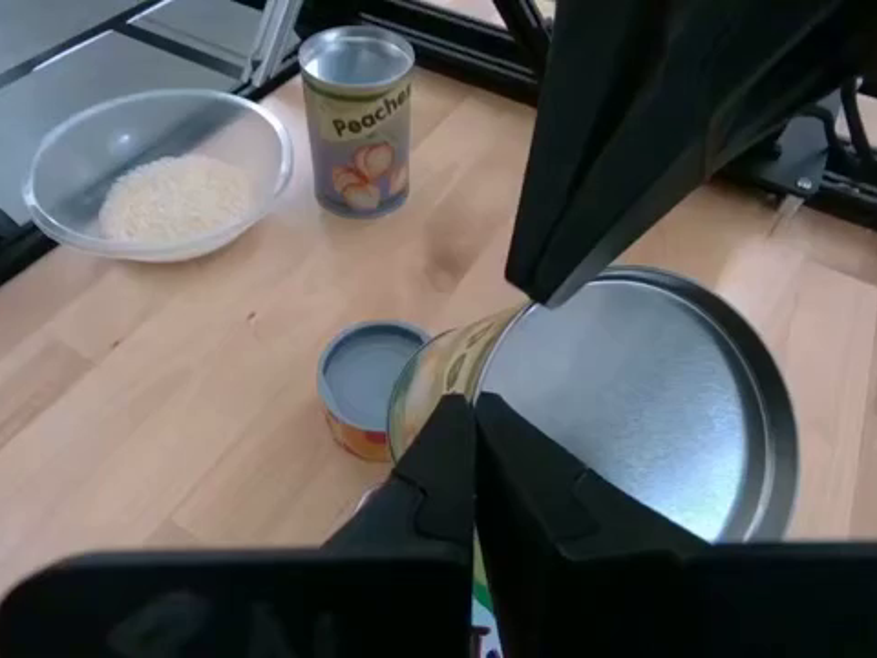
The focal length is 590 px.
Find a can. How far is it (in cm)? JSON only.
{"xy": [357, 57], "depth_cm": 34.8}
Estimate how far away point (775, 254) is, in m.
0.401
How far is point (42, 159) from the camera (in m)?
0.354
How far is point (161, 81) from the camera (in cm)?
192.0
